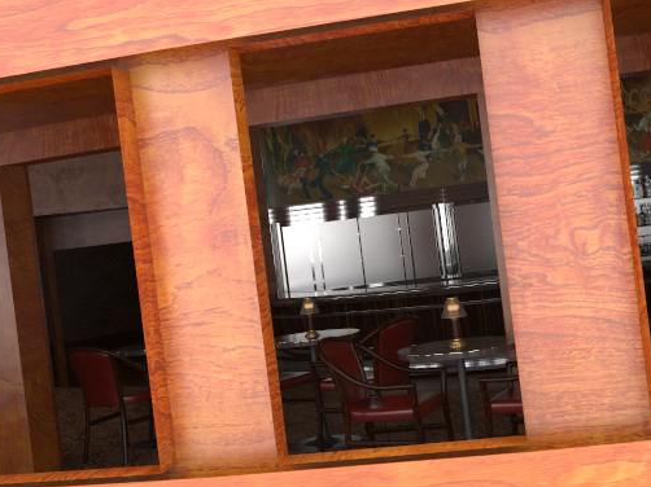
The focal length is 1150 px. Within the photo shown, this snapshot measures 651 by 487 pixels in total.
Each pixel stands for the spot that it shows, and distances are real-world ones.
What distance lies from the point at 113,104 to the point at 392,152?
31.6ft

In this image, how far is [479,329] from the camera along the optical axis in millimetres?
13052

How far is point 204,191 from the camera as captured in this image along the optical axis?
411 centimetres

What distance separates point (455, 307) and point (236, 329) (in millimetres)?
2088

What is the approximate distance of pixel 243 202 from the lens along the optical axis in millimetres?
4081

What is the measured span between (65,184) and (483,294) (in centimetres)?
563

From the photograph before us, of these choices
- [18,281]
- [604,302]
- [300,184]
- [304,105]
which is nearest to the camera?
[604,302]

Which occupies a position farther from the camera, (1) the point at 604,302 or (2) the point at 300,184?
(2) the point at 300,184

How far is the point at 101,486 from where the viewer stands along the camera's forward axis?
4008mm

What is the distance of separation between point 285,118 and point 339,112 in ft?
1.02

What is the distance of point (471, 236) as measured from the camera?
1608cm

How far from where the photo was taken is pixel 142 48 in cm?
391

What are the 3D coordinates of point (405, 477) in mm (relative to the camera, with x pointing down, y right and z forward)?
(769, 261, 3791)

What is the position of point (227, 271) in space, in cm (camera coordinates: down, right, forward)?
(10, -35, 410)

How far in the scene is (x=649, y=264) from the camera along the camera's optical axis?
1282 cm

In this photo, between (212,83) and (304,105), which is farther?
(304,105)

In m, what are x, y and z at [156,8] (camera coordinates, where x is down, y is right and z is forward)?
(-0.80, -0.58, 3.89)

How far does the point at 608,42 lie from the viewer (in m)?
3.82

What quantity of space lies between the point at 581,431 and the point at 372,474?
0.73 m

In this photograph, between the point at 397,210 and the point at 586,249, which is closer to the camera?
the point at 586,249

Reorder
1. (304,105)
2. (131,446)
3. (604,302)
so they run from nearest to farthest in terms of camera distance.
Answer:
(604,302)
(304,105)
(131,446)

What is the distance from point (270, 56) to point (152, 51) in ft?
5.30

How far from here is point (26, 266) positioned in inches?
290
